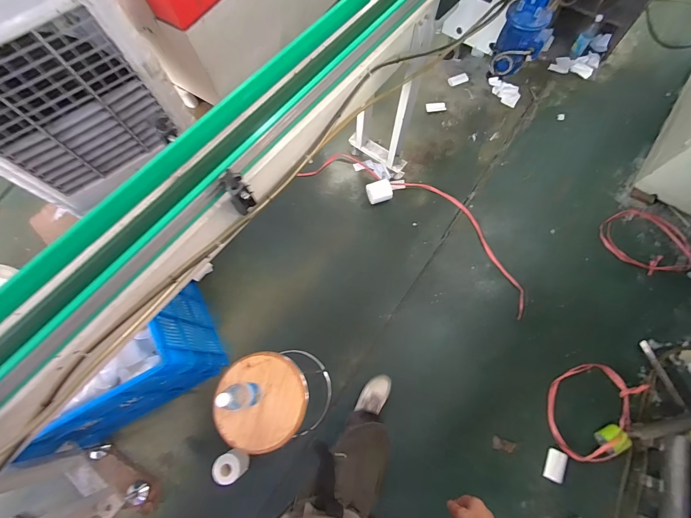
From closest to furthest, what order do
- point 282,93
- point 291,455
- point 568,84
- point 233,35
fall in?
point 282,93, point 291,455, point 233,35, point 568,84

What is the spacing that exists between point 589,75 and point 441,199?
4.024 feet

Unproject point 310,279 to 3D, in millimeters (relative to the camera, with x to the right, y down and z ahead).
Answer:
(-178, 103, 1606)

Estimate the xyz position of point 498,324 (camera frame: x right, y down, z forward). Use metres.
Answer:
(0.720, 0.309, 1.496)

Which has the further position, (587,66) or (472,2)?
(587,66)

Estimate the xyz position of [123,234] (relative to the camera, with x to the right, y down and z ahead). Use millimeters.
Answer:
(-499, -54, 713)

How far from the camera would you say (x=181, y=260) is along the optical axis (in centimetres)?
73.1

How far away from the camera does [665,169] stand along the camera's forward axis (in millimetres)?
1454

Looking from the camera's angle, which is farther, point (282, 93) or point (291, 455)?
point (291, 455)

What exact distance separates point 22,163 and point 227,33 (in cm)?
104.7

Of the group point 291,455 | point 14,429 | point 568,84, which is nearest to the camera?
point 14,429

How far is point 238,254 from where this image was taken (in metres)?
1.61

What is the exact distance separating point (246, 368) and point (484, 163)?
1497 mm

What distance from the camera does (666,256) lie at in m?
1.50

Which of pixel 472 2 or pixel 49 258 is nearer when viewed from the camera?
pixel 49 258

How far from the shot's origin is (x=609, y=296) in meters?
1.47

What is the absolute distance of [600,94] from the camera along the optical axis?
1774mm

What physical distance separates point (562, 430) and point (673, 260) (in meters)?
0.99

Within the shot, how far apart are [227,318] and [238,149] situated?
1001mm

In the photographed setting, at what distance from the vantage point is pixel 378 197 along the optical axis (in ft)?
5.22

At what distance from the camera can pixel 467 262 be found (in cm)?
156.4

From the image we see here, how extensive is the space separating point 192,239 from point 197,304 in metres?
0.84

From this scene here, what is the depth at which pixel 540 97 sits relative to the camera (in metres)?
1.86
